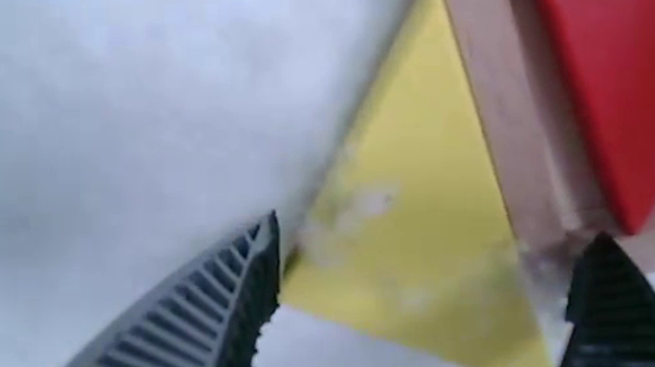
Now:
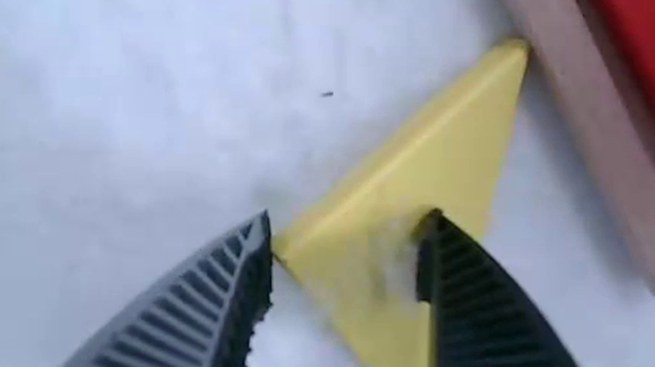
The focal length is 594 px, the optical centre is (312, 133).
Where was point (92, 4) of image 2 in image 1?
out of view
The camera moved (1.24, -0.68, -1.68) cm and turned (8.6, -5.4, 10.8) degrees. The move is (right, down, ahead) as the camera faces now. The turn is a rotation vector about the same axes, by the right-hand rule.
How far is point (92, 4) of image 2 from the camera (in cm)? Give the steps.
In image 1: out of view, so can't triangulate
Estimated depth ≈ 14.1 cm
